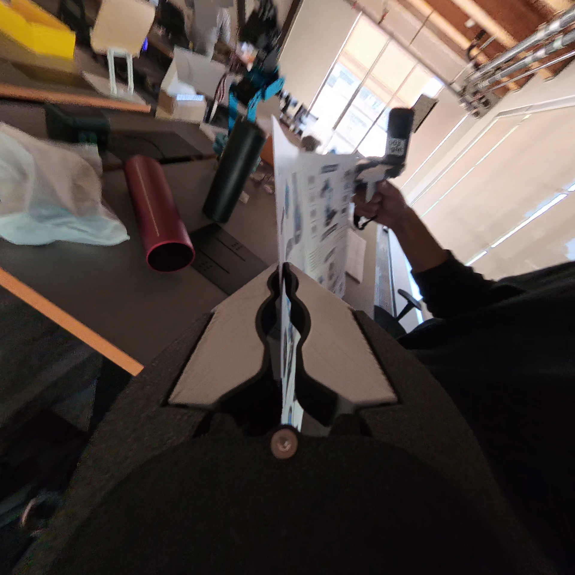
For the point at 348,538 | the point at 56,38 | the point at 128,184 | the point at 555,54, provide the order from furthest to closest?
the point at 555,54 → the point at 56,38 → the point at 128,184 → the point at 348,538

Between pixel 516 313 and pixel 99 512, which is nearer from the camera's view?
pixel 99 512

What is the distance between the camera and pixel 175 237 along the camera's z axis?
0.31 meters

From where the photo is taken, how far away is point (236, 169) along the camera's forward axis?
417 mm

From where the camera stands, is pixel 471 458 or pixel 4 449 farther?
pixel 4 449

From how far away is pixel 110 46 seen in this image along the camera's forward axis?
1.07m

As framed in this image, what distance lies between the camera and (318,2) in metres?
4.99

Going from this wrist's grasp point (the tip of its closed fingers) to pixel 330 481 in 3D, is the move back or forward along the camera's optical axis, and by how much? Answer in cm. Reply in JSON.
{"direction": "back", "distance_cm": 10.7}

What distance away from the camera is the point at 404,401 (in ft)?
0.21

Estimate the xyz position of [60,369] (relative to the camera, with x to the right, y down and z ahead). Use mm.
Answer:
(-995, 359, 1057)

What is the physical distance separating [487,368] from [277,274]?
316mm

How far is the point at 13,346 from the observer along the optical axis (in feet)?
3.35

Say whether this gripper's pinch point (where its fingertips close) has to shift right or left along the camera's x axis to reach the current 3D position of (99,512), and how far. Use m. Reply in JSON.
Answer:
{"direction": "left", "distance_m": 0.033}

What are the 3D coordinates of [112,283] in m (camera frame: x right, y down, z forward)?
(-0.210, -0.005, 0.290)

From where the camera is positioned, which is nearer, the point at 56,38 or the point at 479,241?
the point at 56,38

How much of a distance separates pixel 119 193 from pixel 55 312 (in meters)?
0.23

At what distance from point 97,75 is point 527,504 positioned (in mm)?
1986

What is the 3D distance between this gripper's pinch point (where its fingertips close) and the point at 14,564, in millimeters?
982

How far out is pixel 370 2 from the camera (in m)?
4.75

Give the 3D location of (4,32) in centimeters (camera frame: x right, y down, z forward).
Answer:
(-119.4, -107.8, 101.8)

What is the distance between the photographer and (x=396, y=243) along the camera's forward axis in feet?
16.08

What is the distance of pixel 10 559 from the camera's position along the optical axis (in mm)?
555

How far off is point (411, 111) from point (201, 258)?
44.2 cm

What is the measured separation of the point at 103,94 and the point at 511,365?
1.72 m

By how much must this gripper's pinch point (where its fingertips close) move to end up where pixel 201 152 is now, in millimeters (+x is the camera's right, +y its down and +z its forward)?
(-235, -353, 503)

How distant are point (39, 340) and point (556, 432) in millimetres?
1607

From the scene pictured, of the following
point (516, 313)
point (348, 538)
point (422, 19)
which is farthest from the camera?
point (422, 19)
